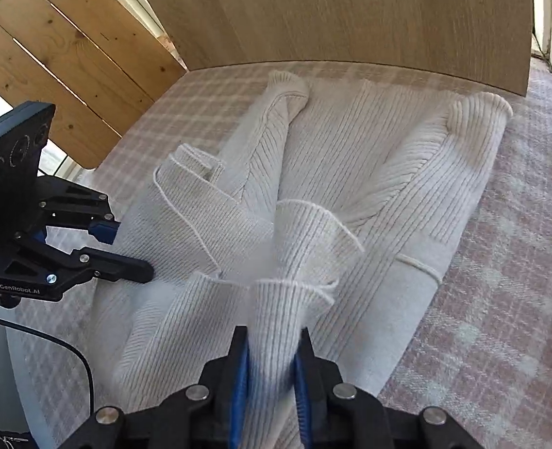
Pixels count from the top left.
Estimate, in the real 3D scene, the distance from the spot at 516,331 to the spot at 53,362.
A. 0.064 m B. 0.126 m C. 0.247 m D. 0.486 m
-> D
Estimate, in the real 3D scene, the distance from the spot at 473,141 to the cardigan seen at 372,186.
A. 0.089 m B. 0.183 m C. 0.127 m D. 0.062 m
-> A
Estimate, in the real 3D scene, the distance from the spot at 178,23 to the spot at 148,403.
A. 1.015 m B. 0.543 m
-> B
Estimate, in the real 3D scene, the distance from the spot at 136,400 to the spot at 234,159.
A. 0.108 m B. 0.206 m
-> B
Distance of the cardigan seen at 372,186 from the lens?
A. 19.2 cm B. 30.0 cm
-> A
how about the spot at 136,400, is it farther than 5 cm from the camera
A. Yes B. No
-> A
